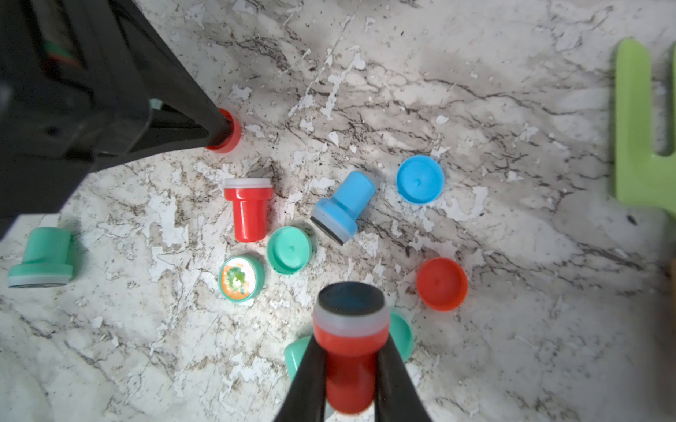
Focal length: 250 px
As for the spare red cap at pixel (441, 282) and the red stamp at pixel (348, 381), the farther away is the spare red cap.
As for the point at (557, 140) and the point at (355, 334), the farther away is the point at (557, 140).
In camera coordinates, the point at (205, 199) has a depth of 165 mm.
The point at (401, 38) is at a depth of 153 mm.
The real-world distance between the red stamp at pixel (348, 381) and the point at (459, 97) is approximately 149 mm.
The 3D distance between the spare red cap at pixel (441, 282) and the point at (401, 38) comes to 141 mm.
